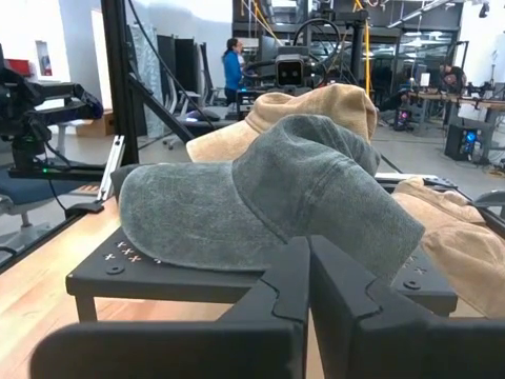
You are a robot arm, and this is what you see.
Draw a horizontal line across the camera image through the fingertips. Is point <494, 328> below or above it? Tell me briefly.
In the camera image, point <494, 328> is below the fingertips.
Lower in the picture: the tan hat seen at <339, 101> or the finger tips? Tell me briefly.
In the picture, the finger tips appear lower than the tan hat seen at <339, 101>.
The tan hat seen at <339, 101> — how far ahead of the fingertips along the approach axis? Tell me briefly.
It's 9 in.
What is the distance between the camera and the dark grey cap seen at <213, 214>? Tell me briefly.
Roughly 8 in.
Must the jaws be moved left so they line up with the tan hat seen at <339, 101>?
No.
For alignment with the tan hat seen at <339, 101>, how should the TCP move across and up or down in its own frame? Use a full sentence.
The gripper should go 2 in to the right and 1 in up.
